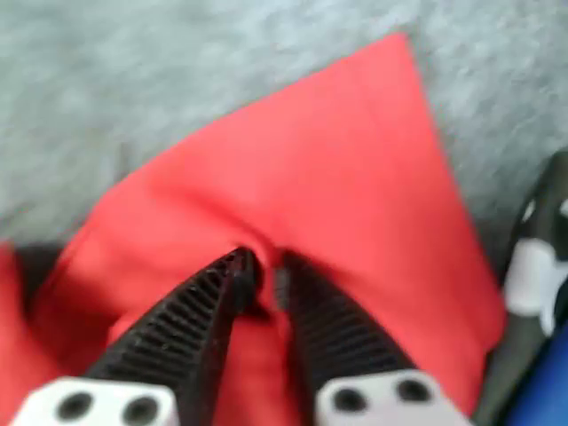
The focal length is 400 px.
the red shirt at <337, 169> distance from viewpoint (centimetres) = 11.3
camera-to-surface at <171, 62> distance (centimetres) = 10.7
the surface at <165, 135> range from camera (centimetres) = 11.5
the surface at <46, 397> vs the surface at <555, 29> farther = surface at <555, 29>
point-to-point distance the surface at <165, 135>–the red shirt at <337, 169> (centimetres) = 5.0
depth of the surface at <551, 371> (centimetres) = 10.9
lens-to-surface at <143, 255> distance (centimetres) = 12.2
